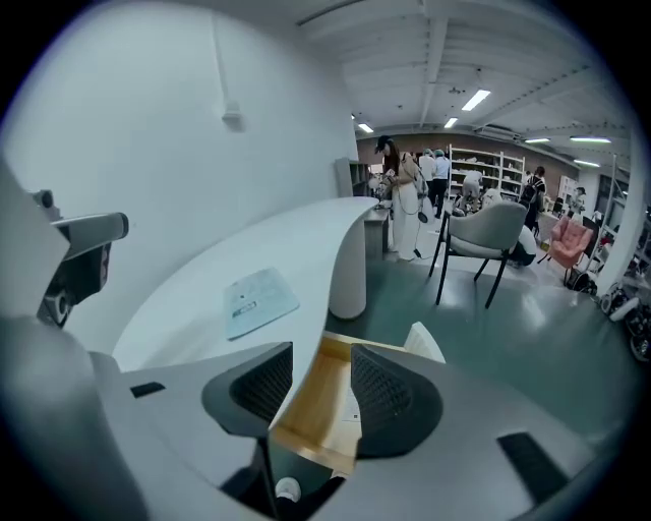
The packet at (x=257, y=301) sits 9 inches from the camera.
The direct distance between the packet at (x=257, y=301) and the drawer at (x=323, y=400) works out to 10 inches.
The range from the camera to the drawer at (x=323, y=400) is 11 inches.
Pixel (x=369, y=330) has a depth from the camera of 37 inches.
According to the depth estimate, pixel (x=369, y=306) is 43 inches from the camera.
